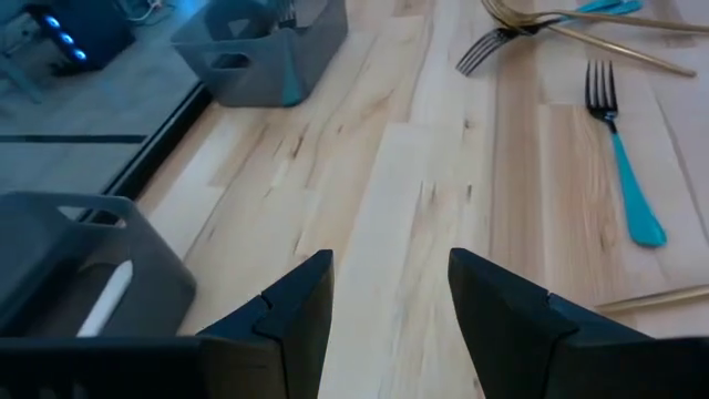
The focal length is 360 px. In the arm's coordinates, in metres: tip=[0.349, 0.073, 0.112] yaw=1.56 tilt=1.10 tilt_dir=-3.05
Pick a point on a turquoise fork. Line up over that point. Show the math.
Turquoise fork: at (620, 166)
Spot straight below the gripper: (419, 380)
Offset right in the image ~ 0.159 m
Offset up in the image ~ 0.130 m
Image right, in the arm's axes = (cos(yaw), sin(yaw)) = (cos(1.56), sin(1.56)) = (0.011, 1.000)
Image up, in the arm's axes = (-sin(yaw), cos(yaw)) = (-1.000, 0.011)
Move = offset right * image right + offset up * image up = 0.159 * (0.011, 1.000) + 0.130 * (-1.000, 0.011) = (-0.128, 0.160) m
New position = tip + move = (0.349, 0.073) + (-0.128, 0.160) = (0.221, 0.233) m
Length of the move = sqrt((-0.128)**2 + 0.160**2) = 0.205 m
Lined up to begin with (within 0.02 m)? 0.205 >= 0.02, so no
